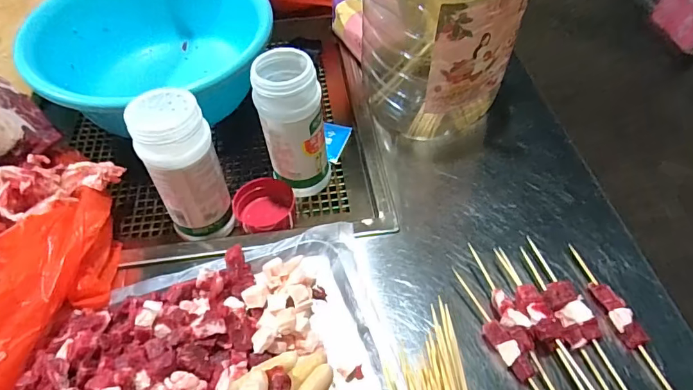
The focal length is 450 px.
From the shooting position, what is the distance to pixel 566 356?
37.7 cm

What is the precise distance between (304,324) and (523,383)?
18.5 cm

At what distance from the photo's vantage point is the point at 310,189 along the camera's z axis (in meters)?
0.51

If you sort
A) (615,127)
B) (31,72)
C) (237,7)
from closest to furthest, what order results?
(31,72) → (237,7) → (615,127)

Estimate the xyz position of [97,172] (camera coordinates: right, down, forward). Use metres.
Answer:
(-0.252, -0.022, 0.453)

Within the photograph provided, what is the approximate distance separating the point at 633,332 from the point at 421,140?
0.29m

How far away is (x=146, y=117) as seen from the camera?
0.37 metres

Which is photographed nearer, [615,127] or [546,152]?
[546,152]

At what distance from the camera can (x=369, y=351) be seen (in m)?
0.37

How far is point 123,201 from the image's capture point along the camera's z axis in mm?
519

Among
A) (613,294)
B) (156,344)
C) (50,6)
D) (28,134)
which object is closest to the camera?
(156,344)

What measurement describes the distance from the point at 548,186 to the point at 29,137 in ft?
1.78

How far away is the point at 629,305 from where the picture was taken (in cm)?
40.4

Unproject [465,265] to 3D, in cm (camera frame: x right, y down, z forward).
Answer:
(11.4, 6.8, 43.2)

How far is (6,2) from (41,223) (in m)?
0.54

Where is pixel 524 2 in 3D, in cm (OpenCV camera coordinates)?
(17.1, -18.4, 43.1)

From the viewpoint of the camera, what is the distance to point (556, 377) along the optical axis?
370mm

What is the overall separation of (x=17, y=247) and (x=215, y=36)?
1.466 feet

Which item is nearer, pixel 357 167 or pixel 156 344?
pixel 156 344

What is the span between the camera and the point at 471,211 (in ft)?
1.55

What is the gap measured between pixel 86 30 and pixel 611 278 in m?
0.70

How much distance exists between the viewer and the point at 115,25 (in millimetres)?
632

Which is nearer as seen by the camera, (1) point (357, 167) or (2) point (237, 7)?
(1) point (357, 167)
